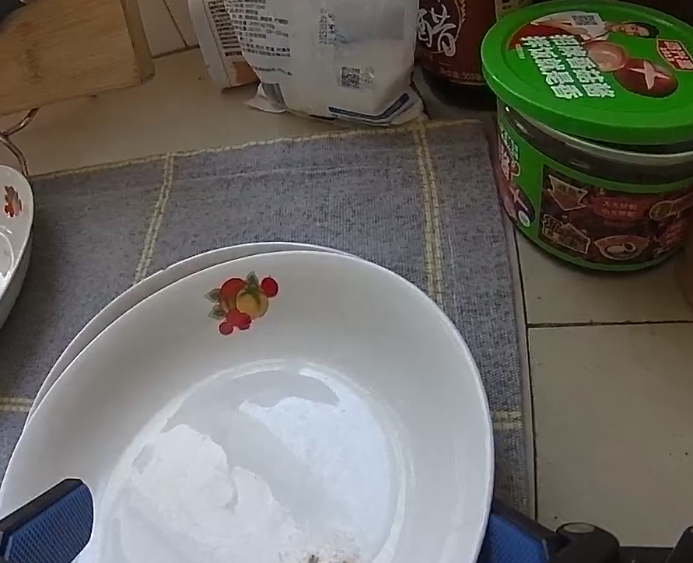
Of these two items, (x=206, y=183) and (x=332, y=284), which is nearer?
(x=332, y=284)

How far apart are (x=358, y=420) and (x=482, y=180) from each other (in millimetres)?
145

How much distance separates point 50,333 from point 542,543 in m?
0.259

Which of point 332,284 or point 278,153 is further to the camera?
point 278,153

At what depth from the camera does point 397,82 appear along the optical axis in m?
0.273

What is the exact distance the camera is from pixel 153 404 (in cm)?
19.5

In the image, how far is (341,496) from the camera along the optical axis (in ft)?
0.530

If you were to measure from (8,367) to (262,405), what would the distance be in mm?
165

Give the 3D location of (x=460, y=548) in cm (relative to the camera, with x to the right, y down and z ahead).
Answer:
(2.7, 5.8, 11.7)

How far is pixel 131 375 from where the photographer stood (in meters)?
0.194

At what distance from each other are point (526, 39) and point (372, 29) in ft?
0.251

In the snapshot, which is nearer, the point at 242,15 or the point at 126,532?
the point at 126,532

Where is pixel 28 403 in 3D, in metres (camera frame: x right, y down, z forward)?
(-0.155, 0.057, 0.246)

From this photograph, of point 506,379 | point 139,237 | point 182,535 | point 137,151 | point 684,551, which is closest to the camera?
point 684,551

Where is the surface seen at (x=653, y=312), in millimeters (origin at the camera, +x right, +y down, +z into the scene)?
(128, 9, 216)

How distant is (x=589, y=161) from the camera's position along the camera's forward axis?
0.601 ft

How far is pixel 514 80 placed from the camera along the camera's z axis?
7.55 inches

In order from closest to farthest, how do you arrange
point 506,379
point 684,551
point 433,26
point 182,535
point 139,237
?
point 684,551 → point 182,535 → point 506,379 → point 433,26 → point 139,237

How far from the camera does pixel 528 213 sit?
23.1 centimetres

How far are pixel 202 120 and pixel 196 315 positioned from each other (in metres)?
0.187

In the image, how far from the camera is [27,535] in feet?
0.295

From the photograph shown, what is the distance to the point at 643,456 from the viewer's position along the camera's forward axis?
0.184 metres

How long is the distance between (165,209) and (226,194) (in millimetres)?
36
